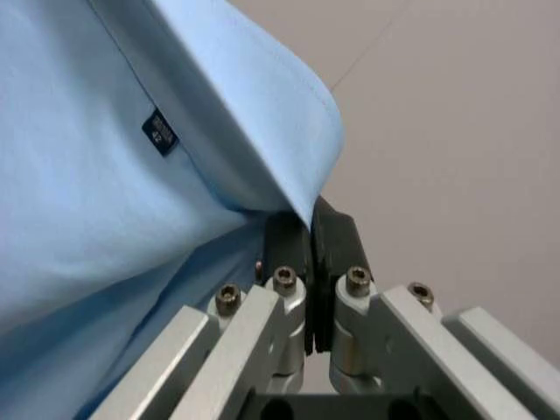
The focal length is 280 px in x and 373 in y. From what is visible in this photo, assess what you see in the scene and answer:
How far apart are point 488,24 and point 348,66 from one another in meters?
0.268

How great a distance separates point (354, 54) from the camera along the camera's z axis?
2.052 ft

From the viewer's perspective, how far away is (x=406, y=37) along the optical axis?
59.2cm

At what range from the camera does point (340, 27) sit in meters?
0.631

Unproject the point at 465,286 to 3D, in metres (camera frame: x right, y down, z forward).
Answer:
(0.398, 0.118, 0.594)

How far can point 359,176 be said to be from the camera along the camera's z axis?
0.634m

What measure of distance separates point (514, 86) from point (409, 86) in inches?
7.45

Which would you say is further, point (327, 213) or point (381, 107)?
point (381, 107)

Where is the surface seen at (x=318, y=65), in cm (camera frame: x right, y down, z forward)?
(9.5, -25.3, 65.0)

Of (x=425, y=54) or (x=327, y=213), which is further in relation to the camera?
(x=425, y=54)

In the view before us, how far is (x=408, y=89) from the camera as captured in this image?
23.57 inches

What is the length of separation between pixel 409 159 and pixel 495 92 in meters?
0.182

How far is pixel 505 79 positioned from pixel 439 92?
115mm

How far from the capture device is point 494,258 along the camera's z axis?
57.4 cm

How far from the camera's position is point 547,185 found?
0.541 m

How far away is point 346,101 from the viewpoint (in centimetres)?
64.0

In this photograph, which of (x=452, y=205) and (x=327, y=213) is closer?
(x=327, y=213)

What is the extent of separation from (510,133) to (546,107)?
6.4 centimetres

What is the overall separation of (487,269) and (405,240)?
16.4 cm

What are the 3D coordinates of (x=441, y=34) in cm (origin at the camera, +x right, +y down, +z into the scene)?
(33.4, -27.1, 57.3)

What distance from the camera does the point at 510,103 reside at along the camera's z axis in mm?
549
